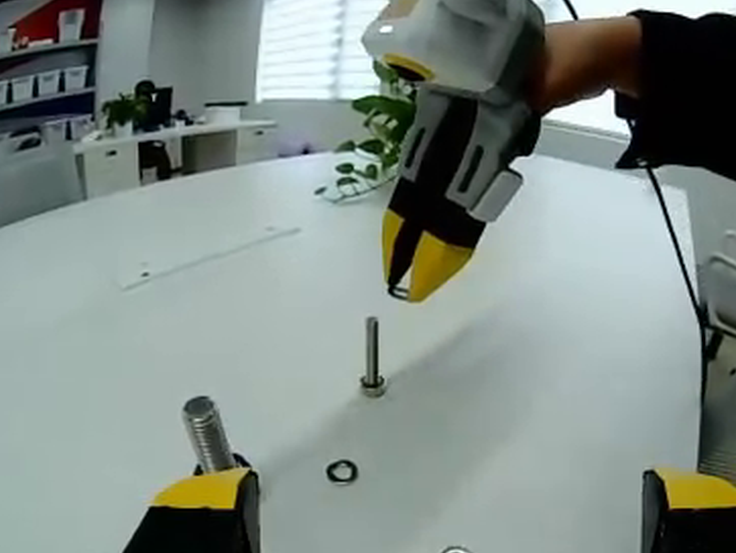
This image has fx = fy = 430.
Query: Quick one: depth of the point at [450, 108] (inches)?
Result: Maybe 9.4 in.
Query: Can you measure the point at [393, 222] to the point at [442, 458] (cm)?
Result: Somewhere around 15.0 cm.
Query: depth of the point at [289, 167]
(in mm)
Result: Looks like 1189 mm.
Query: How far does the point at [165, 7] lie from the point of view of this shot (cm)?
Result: 439.6 cm or so.
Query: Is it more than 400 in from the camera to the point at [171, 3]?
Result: no
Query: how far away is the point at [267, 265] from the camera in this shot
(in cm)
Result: Roughly 53.1 cm.
